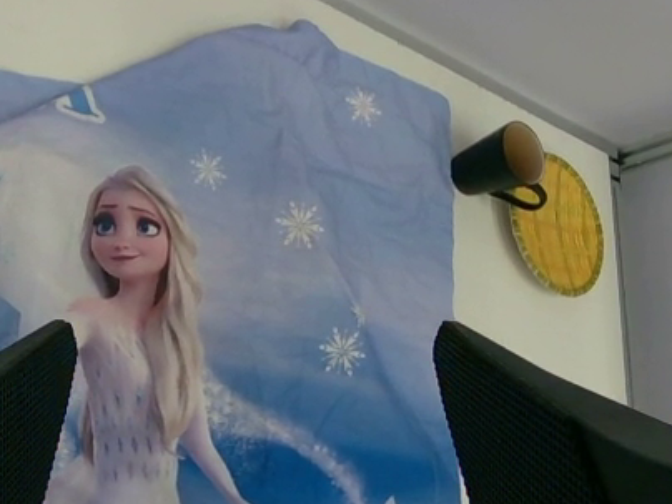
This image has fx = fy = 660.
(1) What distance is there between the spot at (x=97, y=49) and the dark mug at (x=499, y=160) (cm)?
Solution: The segment joining the spot at (x=97, y=49) and the dark mug at (x=499, y=160) has a length of 40.3 centimeters.
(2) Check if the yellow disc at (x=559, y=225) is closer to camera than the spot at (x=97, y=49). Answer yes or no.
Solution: No.
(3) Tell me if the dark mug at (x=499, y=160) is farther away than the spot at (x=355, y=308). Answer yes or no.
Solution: Yes.
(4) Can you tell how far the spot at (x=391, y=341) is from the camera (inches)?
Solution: The spot at (x=391, y=341) has a depth from the camera of 24.4 inches.
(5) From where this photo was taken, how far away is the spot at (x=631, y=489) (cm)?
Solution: The spot at (x=631, y=489) lies at roughly 7.6 centimeters from the camera.
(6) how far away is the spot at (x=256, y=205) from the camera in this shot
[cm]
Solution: Measured from the camera, the spot at (x=256, y=205) is 55.2 centimeters away.
